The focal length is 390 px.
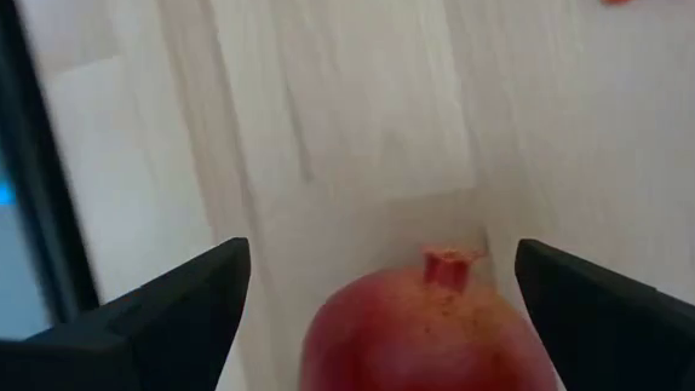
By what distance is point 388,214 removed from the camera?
6.40 inches

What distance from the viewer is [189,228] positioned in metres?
0.180

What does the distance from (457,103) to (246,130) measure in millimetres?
88

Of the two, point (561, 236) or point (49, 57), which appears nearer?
point (561, 236)

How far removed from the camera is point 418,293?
114mm

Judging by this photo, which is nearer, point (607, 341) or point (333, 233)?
point (607, 341)

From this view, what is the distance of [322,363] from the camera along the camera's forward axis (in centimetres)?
11.6

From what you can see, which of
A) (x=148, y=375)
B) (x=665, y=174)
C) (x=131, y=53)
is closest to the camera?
(x=148, y=375)

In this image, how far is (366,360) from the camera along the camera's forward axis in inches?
4.20

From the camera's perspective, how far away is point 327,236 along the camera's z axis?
0.168 m

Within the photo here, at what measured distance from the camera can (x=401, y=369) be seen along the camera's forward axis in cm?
10.1

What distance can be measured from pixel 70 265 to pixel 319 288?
5.04 inches

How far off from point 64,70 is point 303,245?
13.7 cm

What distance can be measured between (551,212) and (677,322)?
95 mm

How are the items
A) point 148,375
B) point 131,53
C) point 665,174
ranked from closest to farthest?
1. point 148,375
2. point 665,174
3. point 131,53

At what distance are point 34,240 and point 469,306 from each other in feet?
0.686

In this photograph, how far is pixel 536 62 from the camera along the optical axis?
0.145 m

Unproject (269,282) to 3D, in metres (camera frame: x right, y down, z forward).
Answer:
(-0.035, 0.039, 0.175)

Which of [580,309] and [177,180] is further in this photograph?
[177,180]

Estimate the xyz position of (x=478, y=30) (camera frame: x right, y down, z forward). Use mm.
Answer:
(49, -62, 146)

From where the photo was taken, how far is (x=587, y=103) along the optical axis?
0.144 m

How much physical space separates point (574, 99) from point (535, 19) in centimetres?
3.3

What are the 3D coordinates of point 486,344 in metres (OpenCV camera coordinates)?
(0.037, 0.039, 0.103)
